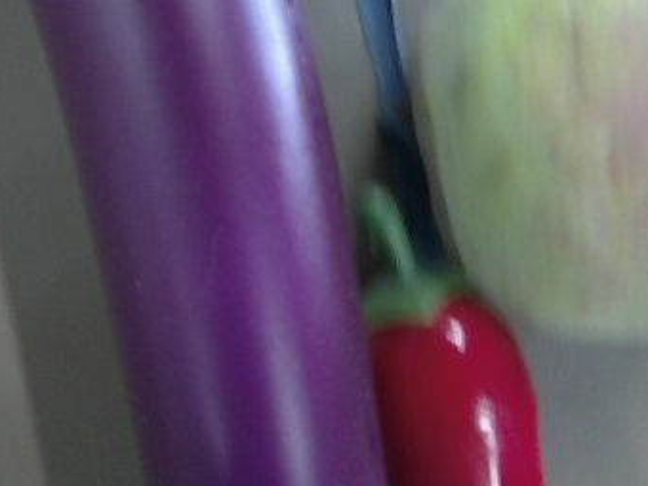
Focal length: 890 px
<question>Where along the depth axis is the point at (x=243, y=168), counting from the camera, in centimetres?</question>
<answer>12.0 centimetres</answer>
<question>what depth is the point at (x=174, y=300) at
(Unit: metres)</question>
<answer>0.122 metres</answer>
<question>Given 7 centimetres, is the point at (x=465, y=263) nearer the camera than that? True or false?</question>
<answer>false</answer>
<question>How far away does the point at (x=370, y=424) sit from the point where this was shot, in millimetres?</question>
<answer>137 millimetres</answer>
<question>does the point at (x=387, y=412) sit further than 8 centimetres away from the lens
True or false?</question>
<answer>true</answer>
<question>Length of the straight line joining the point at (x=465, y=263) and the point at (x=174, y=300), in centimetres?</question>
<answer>6.2 centimetres</answer>
